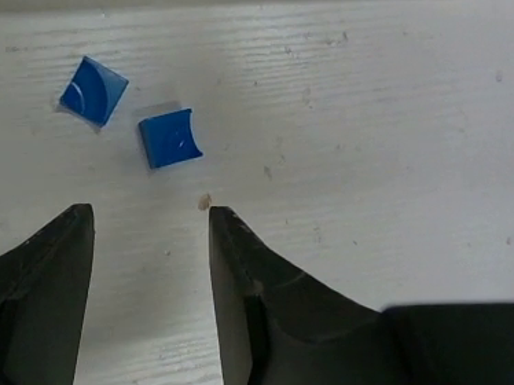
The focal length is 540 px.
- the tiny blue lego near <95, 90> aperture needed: 1.6 centimetres
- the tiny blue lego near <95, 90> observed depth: 16.7 centimetres
